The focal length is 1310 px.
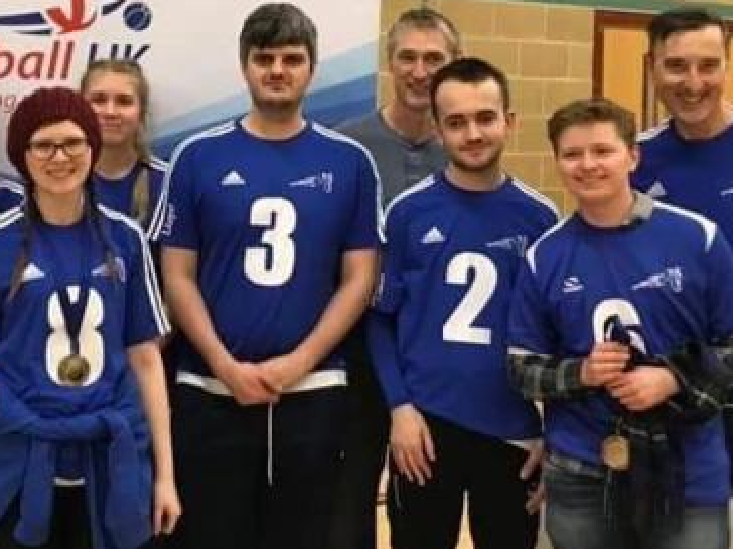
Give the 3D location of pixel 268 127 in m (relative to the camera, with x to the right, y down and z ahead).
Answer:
(-0.21, -0.31, 2.79)

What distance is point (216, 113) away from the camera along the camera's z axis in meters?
3.36

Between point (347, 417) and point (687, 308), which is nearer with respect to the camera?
point (687, 308)

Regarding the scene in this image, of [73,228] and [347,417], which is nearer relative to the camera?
[73,228]

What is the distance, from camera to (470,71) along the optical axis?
2.66 metres

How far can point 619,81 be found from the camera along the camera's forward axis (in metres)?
7.70

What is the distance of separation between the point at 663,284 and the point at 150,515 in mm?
1050

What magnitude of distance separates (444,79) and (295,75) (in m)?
0.31

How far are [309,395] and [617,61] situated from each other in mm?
5283

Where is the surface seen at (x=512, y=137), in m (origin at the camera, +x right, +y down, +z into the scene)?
(0.77, -0.74, 7.12)

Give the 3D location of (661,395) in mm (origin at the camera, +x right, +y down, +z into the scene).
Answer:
(506, 205, 2389)

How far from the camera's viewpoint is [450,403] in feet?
9.05

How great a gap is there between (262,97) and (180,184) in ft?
0.84

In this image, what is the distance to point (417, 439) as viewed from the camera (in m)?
2.76

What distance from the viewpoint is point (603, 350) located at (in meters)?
2.41

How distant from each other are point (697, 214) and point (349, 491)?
101cm

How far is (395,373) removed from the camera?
2810 millimetres

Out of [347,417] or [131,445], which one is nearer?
[131,445]

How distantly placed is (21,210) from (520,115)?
4993mm

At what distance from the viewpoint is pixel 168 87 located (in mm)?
3331

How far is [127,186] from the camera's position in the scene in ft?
9.90
